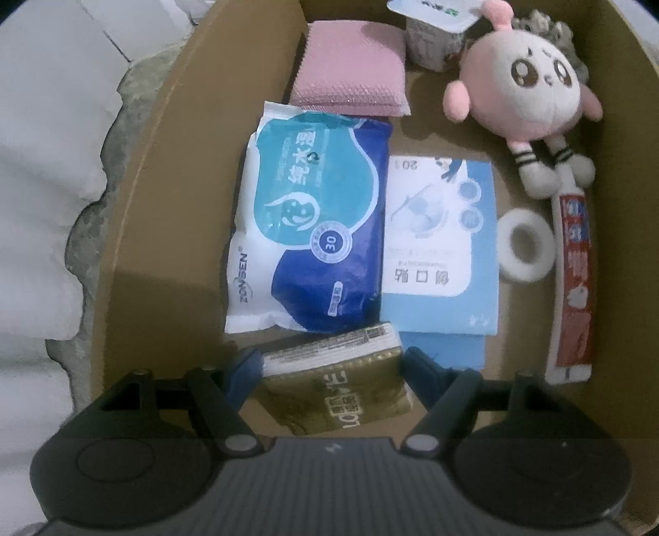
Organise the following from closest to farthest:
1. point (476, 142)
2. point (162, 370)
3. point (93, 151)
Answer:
point (162, 370) < point (476, 142) < point (93, 151)

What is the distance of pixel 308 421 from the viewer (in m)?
0.150

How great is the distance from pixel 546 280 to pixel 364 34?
9.09 inches

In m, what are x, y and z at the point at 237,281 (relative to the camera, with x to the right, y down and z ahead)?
(-0.050, 0.000, 0.156)

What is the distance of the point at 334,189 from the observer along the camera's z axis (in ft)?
0.501

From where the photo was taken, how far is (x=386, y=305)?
169mm

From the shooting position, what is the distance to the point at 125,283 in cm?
10.3

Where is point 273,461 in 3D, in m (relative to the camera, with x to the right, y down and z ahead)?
(-0.012, 0.036, 0.053)

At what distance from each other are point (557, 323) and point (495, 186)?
0.336ft

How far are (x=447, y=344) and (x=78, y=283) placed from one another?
3.087 ft

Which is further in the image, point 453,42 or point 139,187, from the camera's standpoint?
point 453,42

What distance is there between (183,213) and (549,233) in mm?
218

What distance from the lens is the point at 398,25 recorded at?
7.78 inches

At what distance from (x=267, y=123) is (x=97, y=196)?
0.865m

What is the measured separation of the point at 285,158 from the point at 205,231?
58mm

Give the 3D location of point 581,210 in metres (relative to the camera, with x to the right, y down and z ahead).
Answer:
(0.166, -0.048, 0.151)

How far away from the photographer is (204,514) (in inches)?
1.45

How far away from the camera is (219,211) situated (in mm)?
161

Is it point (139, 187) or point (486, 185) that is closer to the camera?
point (139, 187)

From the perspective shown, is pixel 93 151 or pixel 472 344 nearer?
pixel 472 344

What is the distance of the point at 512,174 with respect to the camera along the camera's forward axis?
0.185 m

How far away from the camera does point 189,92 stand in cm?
11.7

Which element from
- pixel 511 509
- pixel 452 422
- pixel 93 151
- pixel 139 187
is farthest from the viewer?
pixel 93 151
